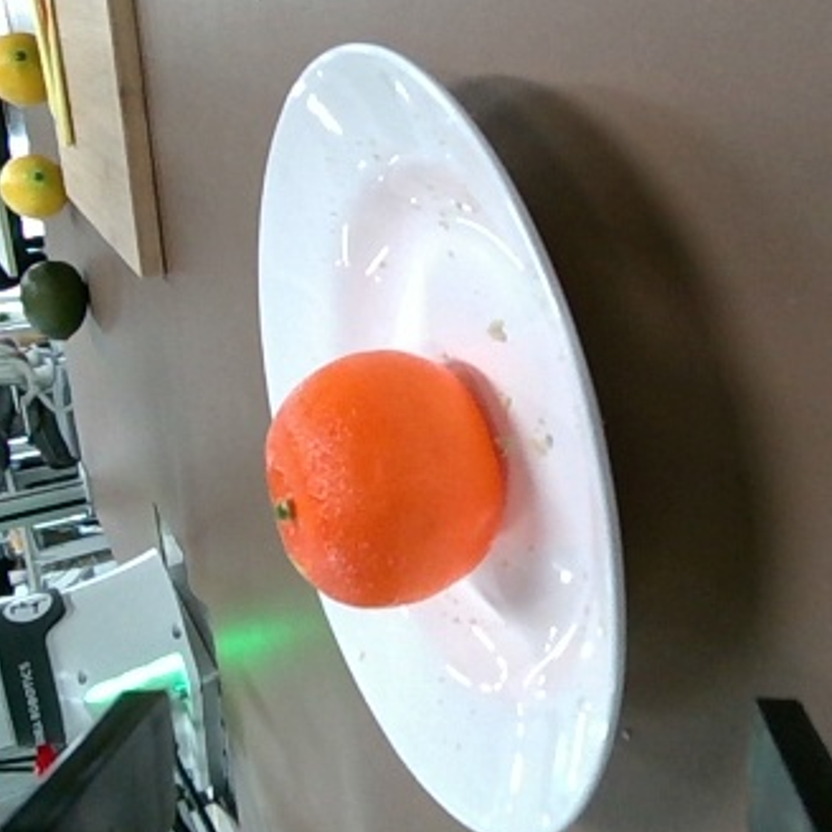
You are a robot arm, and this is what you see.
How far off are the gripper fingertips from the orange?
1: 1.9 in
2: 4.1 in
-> 2
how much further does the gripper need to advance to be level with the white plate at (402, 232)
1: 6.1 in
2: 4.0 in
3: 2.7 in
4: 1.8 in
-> 1
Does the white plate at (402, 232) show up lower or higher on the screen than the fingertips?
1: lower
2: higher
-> 2
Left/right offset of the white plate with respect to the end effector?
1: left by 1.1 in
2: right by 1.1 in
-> 1
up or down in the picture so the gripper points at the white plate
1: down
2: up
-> 2
